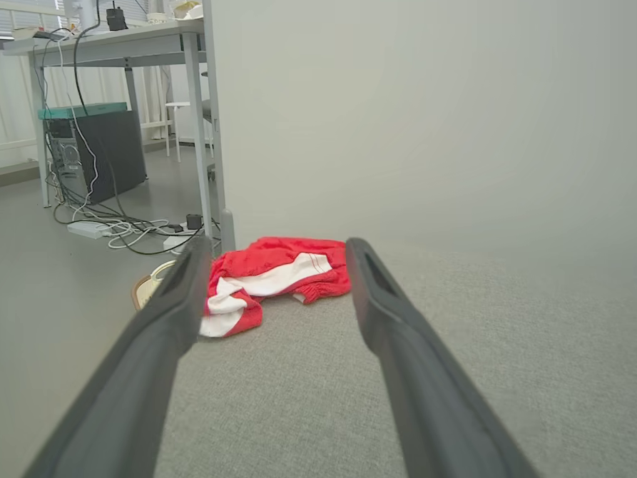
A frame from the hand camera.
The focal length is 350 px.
| pixel (251,223) camera range | 1.02 m |
| pixel (32,347) camera range | 0.86 m |
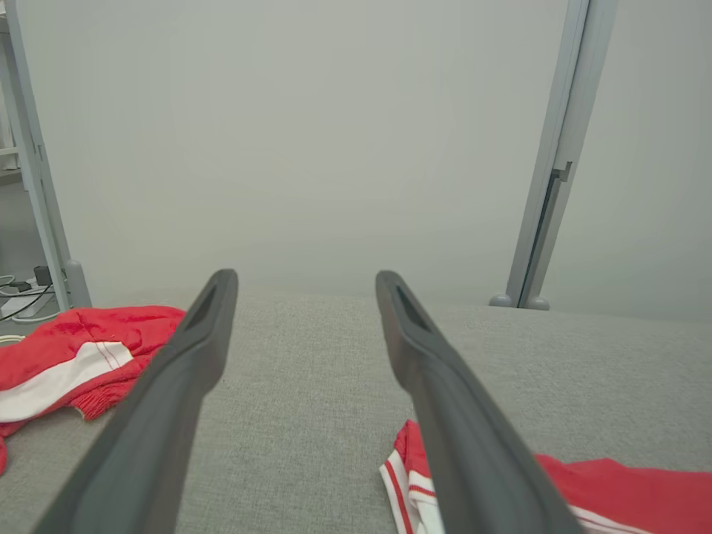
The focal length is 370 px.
| pixel (357,217) camera range | 0.70 m |
| pixel (127,231) camera range | 0.75 m |
